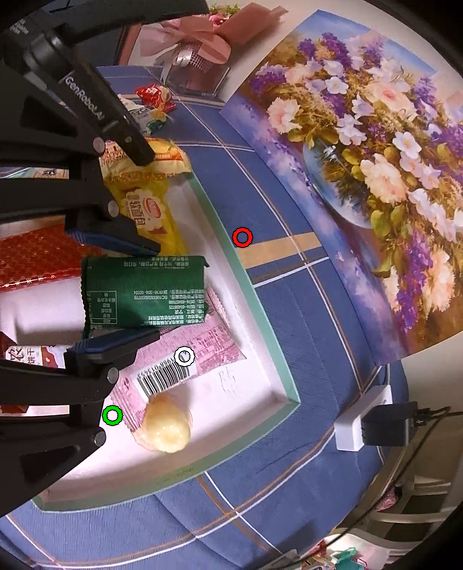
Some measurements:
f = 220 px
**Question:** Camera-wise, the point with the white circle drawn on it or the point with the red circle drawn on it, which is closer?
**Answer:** point with the white circle drawn on it

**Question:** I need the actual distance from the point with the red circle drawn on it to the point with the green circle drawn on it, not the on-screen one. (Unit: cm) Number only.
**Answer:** 21.7

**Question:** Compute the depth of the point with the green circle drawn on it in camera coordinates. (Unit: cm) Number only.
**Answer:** 12.7

